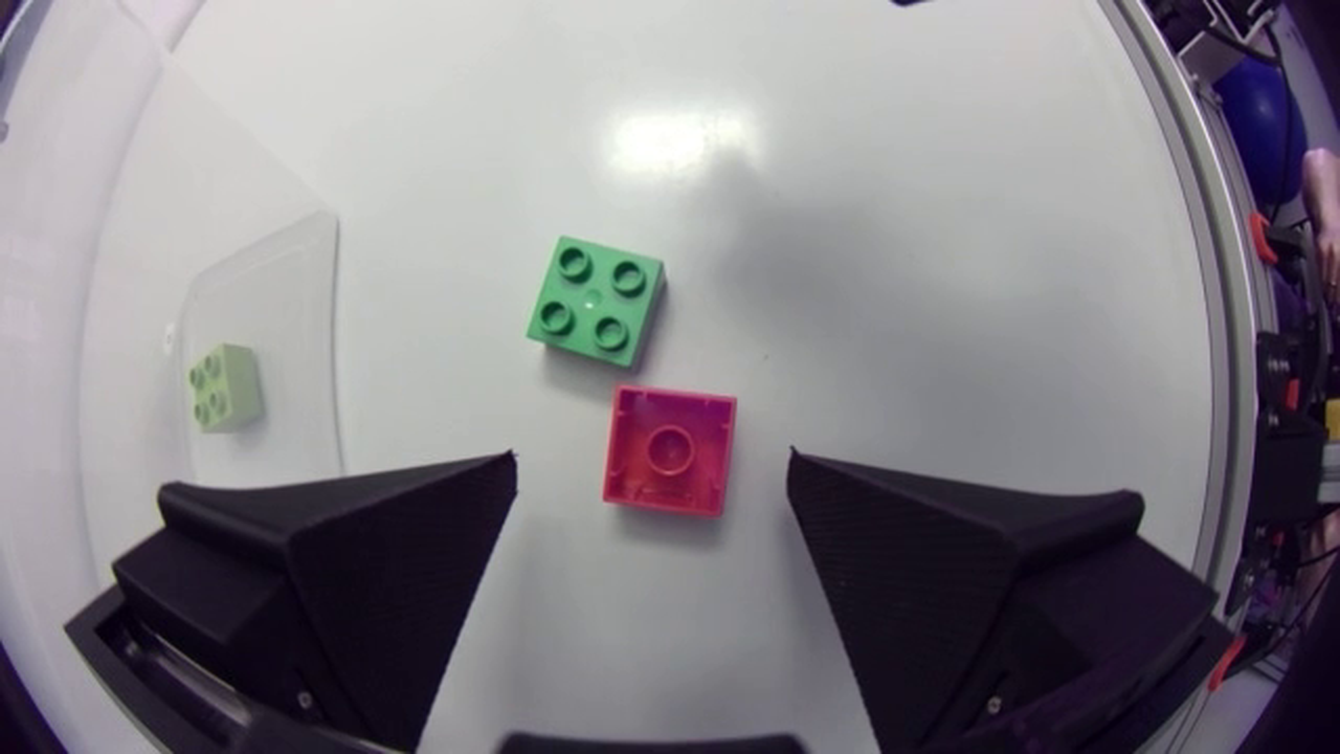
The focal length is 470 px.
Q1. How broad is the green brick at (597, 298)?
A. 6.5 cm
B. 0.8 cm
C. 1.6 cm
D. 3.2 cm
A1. D.

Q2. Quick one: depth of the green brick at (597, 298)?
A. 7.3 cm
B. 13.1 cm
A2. B.

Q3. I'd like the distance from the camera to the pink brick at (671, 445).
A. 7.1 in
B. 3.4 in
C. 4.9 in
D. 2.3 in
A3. C.

